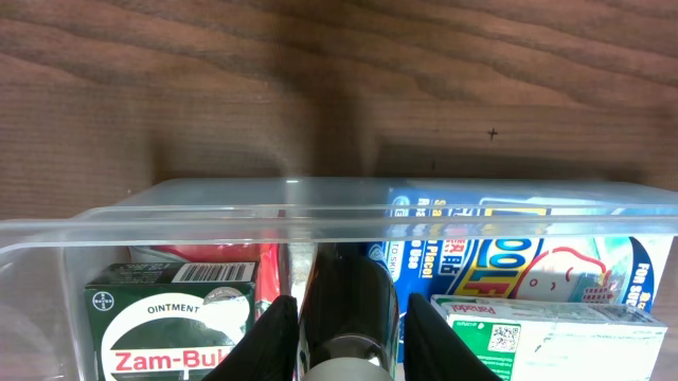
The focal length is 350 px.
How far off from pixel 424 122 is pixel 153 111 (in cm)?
14.5

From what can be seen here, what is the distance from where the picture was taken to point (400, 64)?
18.5cm

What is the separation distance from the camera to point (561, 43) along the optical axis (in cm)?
19.3

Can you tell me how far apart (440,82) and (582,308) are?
0.487 ft

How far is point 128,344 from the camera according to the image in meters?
0.134

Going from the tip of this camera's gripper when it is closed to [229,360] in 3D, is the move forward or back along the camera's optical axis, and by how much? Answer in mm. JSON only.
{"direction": "back", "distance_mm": 35}

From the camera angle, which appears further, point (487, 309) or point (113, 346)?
point (487, 309)

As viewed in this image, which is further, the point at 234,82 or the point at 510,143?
the point at 510,143

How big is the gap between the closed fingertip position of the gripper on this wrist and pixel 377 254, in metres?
0.086

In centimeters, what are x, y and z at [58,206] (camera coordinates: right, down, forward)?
(-15.1, 0.8, 18.1)

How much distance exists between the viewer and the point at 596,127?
0.209 metres

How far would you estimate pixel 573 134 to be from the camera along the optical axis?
0.684 ft

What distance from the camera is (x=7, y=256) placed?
183mm

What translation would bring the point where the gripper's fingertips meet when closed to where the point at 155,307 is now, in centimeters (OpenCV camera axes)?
(-7.2, 1.2, 3.8)

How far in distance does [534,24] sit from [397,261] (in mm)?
151

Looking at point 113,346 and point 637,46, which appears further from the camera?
point 637,46

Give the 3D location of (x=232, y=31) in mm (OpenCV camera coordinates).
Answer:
(-55, -80, 171)

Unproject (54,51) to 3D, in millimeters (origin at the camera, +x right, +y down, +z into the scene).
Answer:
(-138, -67, 163)

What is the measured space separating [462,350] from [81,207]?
20.3cm

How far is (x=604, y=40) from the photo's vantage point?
196mm

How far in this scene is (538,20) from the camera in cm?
18.9

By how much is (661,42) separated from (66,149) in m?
0.337

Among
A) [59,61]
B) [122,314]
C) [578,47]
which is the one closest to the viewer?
[122,314]

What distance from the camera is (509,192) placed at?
0.189 meters

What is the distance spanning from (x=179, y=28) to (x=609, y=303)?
284mm

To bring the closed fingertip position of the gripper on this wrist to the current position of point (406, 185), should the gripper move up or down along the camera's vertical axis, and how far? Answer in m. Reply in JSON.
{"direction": "up", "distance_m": 0.037}

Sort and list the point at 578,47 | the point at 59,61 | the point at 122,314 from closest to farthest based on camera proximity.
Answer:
1. the point at 122,314
2. the point at 59,61
3. the point at 578,47
